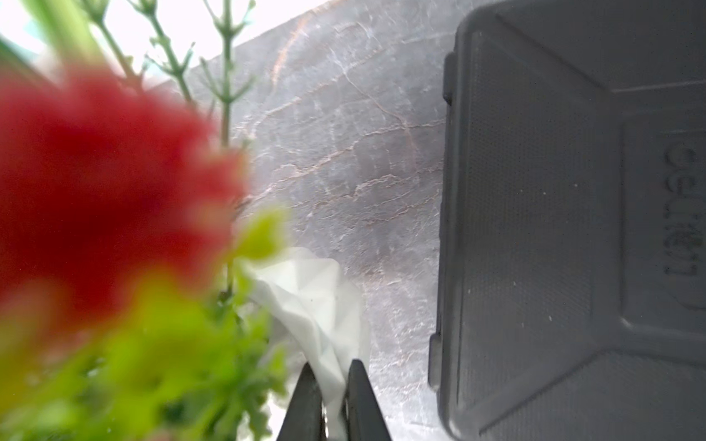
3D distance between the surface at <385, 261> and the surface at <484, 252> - 93mm
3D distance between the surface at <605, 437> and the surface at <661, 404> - 25mm
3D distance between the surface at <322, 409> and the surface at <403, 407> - 164mm
